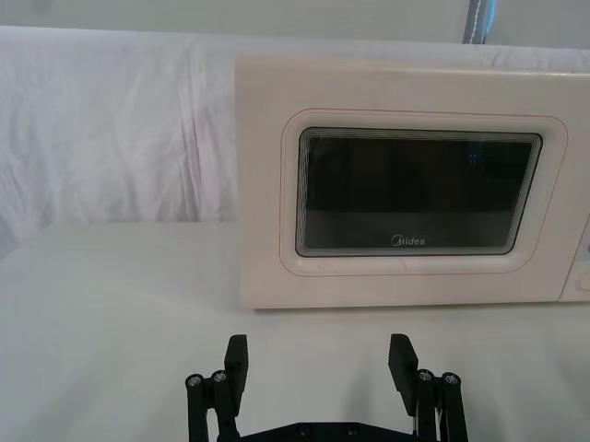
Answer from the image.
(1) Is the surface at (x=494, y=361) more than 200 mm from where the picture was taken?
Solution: Yes.
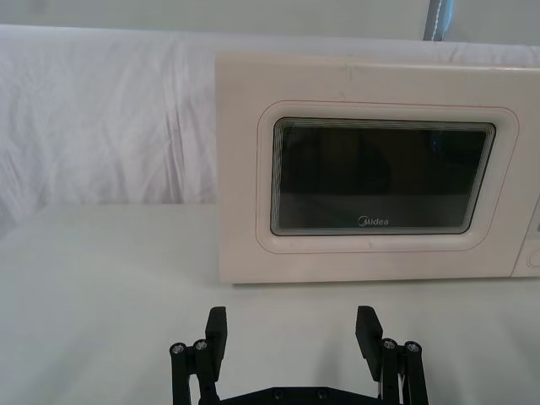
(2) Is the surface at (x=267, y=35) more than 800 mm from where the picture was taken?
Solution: No.
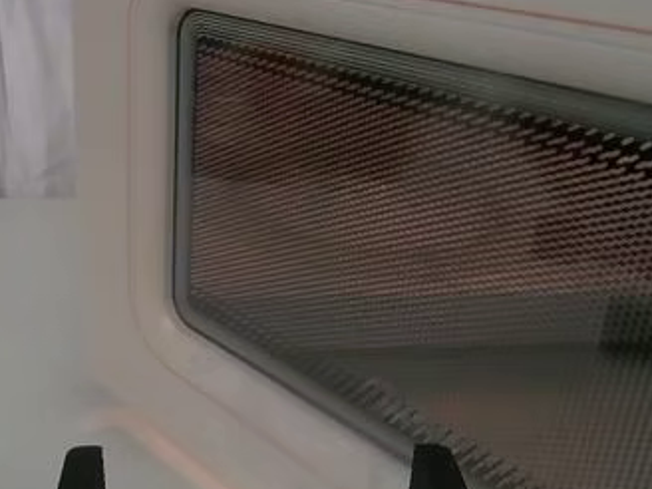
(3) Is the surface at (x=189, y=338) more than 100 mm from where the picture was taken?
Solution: Yes.
